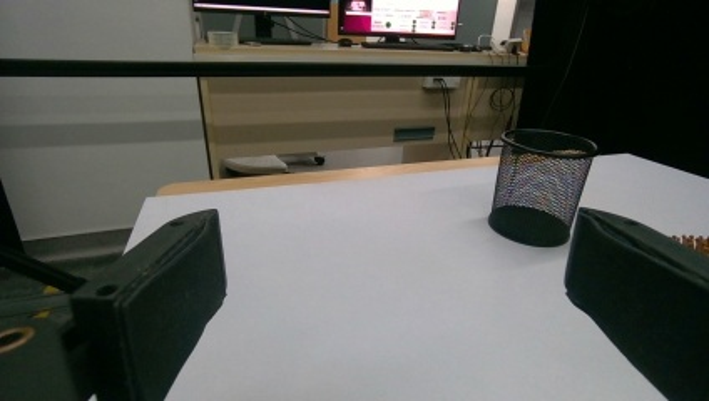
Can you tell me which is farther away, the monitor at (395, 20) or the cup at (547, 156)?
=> The more distant is the monitor.
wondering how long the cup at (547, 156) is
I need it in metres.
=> About 0.124 m.
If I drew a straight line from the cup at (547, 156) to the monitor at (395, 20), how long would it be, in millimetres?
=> 1664 mm
